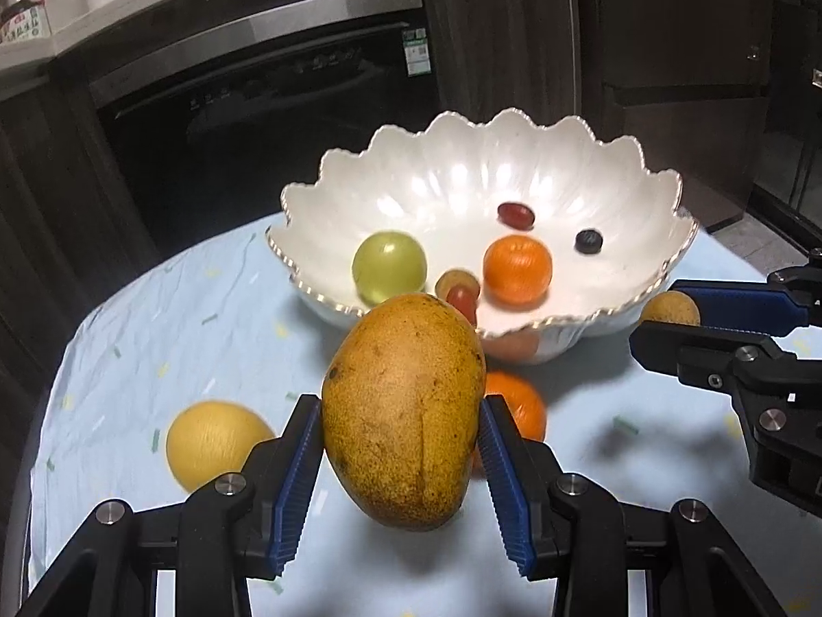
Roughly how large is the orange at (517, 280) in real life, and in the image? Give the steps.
Actual size ≈ 4.4 cm
Opposite edges: (517, 235), (517, 307)
Size in pixels = 307 - 235 = 72 px
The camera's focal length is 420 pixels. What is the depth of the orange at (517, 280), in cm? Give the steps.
Depth = focal length × actual size / size in pixels = 420 × 4.4 / 72 = 25.7 cm
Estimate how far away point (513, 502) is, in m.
0.077
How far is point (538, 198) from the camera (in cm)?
35.0
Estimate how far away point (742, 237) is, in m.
1.008
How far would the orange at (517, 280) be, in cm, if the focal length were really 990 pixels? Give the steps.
Depth = focal length × actual size / size in pixels = 990 × 4.4 / 72 = 60.5 cm
